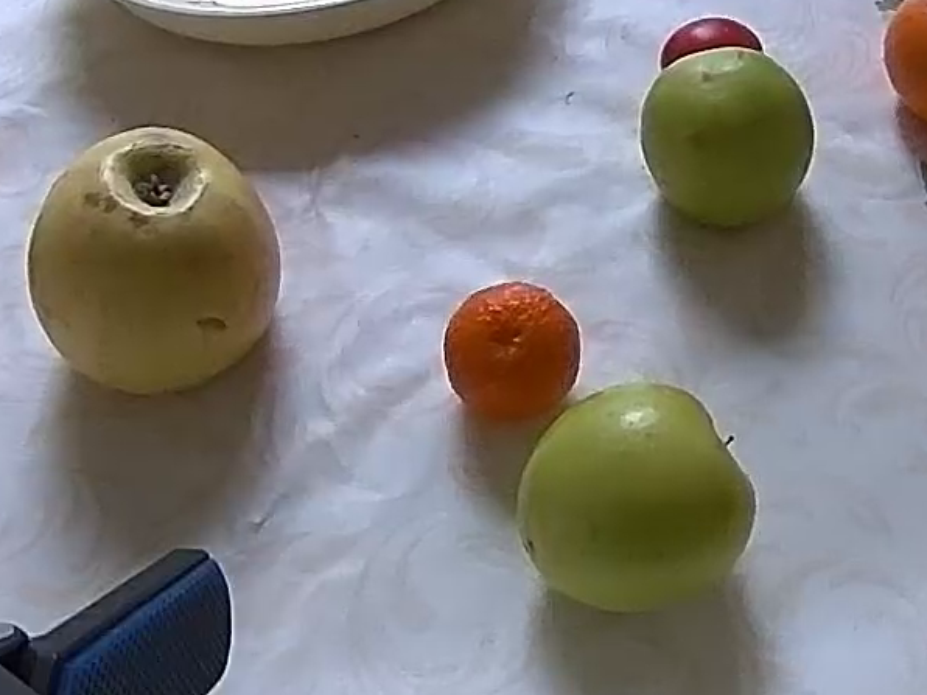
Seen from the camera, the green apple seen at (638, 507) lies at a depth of 9.8 in.
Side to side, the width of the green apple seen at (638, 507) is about 2.0 in.
